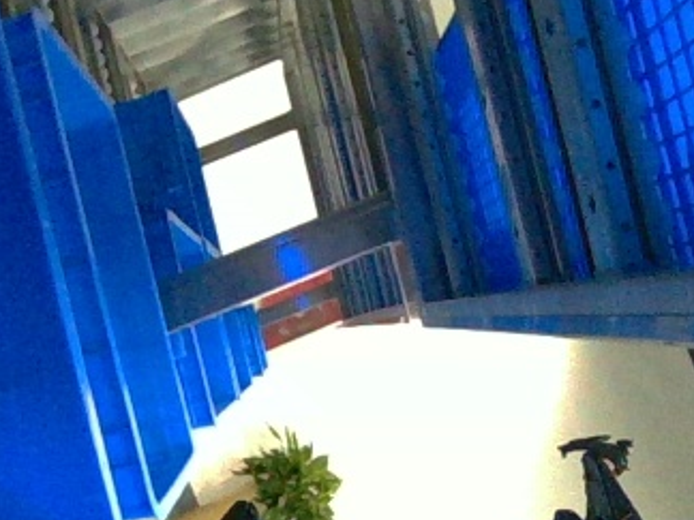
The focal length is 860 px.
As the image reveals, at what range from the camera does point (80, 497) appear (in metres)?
0.52

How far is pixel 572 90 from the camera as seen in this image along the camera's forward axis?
57.1 centimetres

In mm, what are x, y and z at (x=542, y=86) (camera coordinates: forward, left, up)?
(638, -142, 124)

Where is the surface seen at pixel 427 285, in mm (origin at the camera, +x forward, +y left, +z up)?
(1057, -98, -33)

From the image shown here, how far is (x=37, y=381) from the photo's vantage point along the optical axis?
0.52 metres

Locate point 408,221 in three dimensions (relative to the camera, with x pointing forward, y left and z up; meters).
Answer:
(1.068, -0.075, 0.046)

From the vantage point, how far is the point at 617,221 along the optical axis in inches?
21.84

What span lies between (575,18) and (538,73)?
0.268 ft

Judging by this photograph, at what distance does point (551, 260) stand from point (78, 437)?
40.8 centimetres

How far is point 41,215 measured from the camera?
0.53m

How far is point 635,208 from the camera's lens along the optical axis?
559 millimetres

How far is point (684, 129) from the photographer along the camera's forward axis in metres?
0.51

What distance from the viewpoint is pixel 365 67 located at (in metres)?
1.08

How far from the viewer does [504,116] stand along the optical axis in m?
0.74
